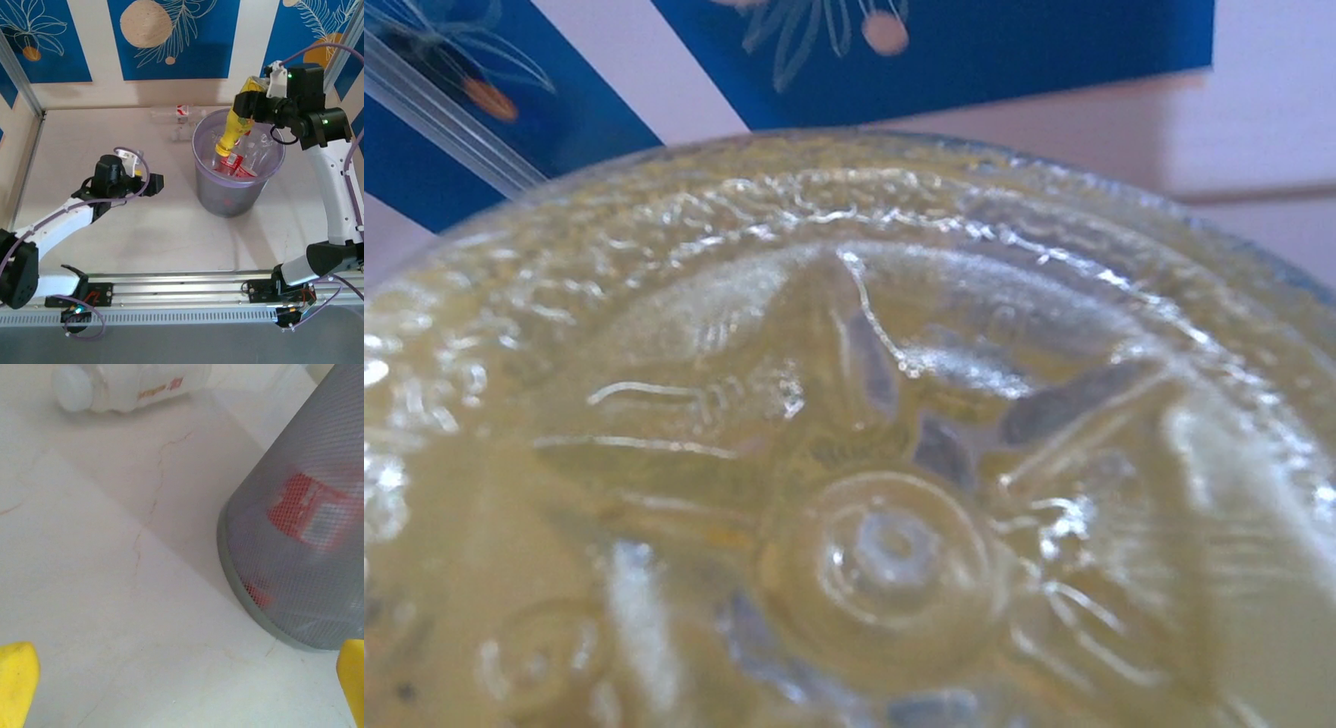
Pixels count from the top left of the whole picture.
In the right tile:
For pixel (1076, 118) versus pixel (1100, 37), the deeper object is pixel (1076, 118).
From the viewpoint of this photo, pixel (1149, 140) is 50 centimetres away.
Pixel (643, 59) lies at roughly 57 centimetres from the camera.
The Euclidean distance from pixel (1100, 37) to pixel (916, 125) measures 17 centimetres.
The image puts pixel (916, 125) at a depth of 55 centimetres.
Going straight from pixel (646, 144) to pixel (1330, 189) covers 67 centimetres.
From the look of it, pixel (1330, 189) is 48 centimetres from the camera.
